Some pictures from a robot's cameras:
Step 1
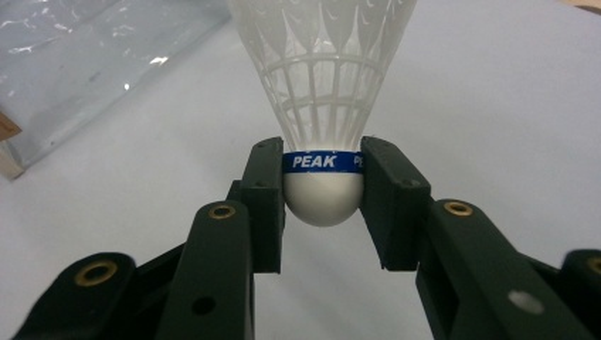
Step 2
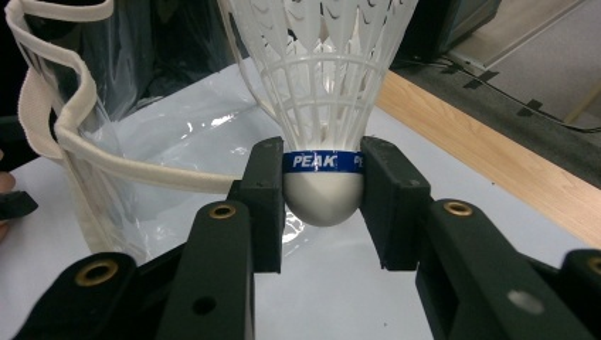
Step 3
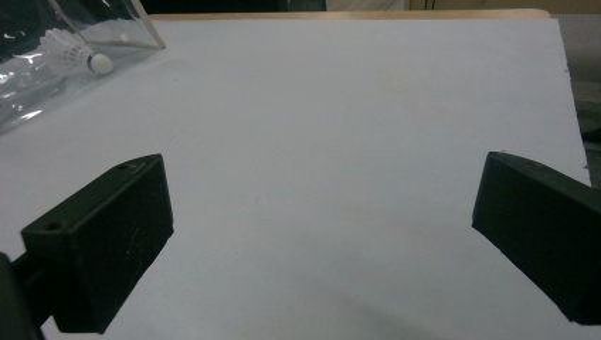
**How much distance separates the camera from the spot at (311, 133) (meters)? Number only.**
0.246

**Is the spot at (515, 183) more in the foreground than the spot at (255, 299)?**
yes

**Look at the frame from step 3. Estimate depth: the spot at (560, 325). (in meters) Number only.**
0.123

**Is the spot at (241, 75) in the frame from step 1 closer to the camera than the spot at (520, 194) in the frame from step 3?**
no

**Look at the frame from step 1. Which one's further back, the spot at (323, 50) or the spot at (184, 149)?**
spot at (184, 149)

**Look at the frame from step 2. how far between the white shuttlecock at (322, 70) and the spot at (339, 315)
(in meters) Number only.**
0.247

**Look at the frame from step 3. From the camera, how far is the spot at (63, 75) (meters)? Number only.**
0.449

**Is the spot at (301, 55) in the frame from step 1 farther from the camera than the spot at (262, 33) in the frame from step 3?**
no

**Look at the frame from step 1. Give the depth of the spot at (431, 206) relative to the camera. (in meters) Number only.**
0.076

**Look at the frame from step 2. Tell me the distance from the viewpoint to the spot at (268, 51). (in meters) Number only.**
0.095

